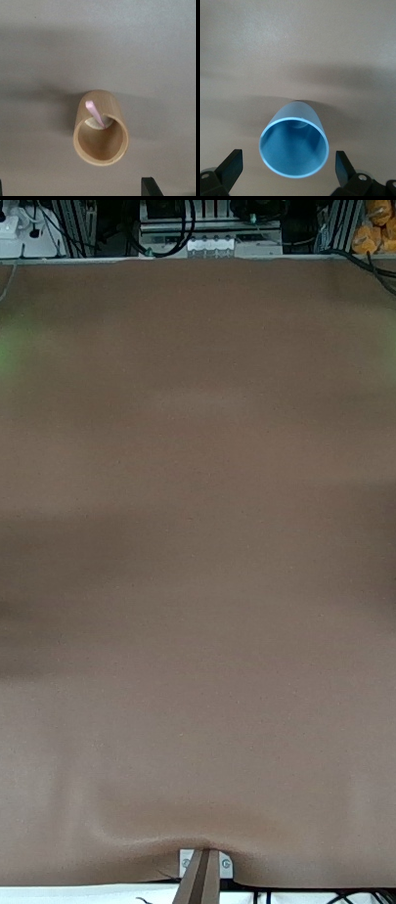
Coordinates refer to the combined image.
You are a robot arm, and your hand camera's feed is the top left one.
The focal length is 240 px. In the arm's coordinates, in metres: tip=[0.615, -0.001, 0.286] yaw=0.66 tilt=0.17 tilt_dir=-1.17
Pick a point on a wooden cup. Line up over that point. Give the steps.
Wooden cup: pixel (101, 130)
Going straight down, the gripper lands at: (87, 83)
Gap right in the picture ≈ 0.025 m
Gap up in the picture ≈ -0.085 m
Picture right, in the arm's axes = (cos(yaw), sin(yaw)) = (cos(0.66), sin(0.66)) = (0.790, 0.613)
Picture up, in the arm's axes = (-sin(yaw), cos(yaw)) = (-0.613, 0.790)
Move = gap right * picture right + gap up * picture up = 0.025 * (0.790, 0.613) + (-0.085) * (-0.613, 0.790) = (0.072, -0.052) m
Target = tip + move = (0.615, -0.001) + (0.072, -0.052) = (0.687, -0.053) m
Distance to move = sqrt(0.072^2 + (-0.052)^2) = 0.089 m
Lined up to begin with (within 0.02 m)? 0.089 >= 0.02, so no
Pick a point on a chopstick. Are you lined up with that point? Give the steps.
Chopstick: pixel (93, 110)
Going straight down, the gripper lands at: (87, 83)
Gap right in the picture ≈ 0.012 m
Gap up in the picture ≈ -0.011 m
Picture right, in the arm's axes = (cos(yaw), sin(yaw)) = (cos(0.66), sin(0.66)) = (0.790, 0.613)
Picture up, in the arm's axes = (-sin(yaw), cos(yaw)) = (-0.613, 0.790)
Move = gap right * picture right + gap up * picture up = 0.012 * (0.790, 0.613) + (-0.011) * (-0.613, 0.790) = (0.016, -0.001) m
Target = tip + move = (0.615, -0.001) + (0.016, -0.001) = (0.631, -0.002) m
Distance to move = sqrt(0.016^2 + (-0.001)^2) = 0.016 m
Lined up (within 0.02 m)? 0.016 < 0.02, so yes
